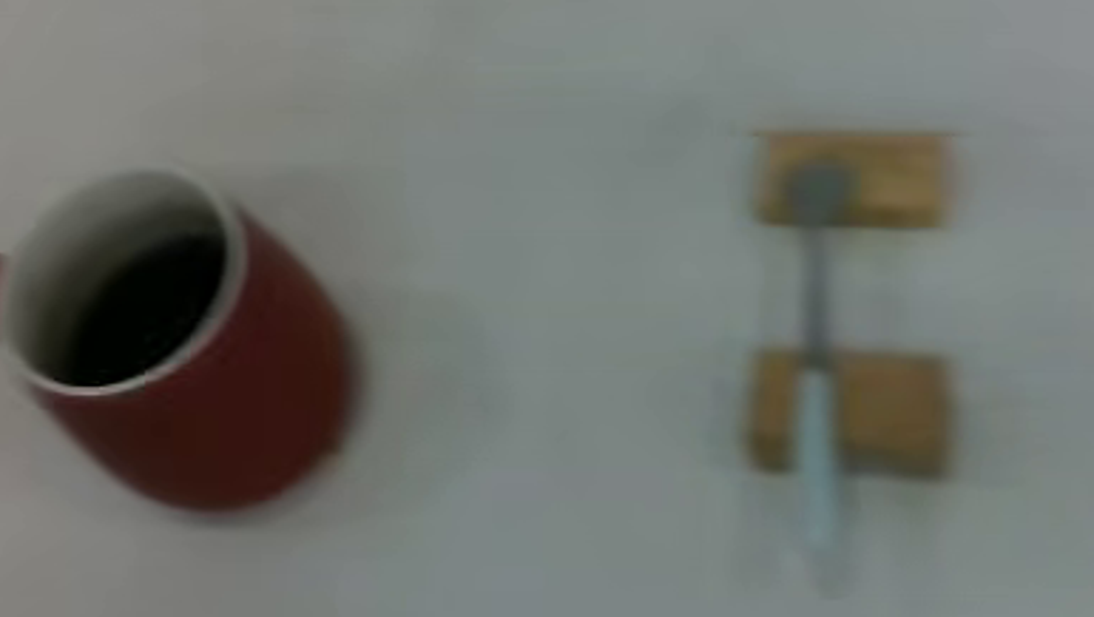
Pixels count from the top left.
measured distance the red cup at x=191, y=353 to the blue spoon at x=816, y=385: 183 mm.
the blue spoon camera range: 519 mm.
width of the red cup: 113 mm.
